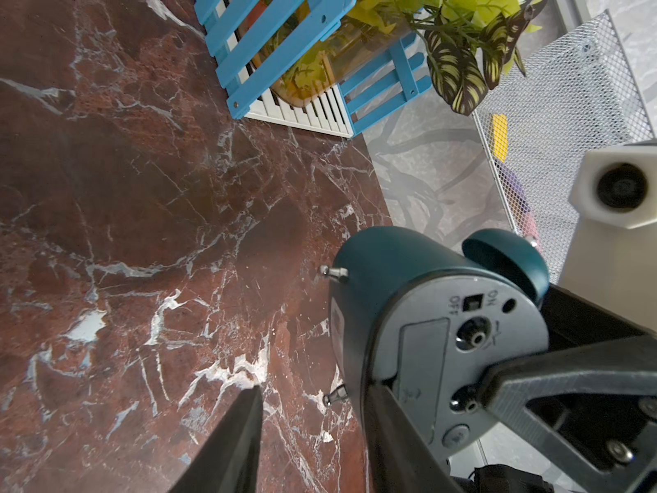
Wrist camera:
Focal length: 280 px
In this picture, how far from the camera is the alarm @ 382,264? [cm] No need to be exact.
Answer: About 11 cm.
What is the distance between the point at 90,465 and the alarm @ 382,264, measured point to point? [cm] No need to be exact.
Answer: 19 cm
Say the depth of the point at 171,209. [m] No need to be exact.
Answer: The camera is 0.23 m from the point at 171,209.
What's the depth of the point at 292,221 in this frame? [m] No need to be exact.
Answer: Roughly 0.35 m from the viewpoint.
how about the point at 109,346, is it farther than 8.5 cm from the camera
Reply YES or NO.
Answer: YES.
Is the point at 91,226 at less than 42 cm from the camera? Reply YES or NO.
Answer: YES.
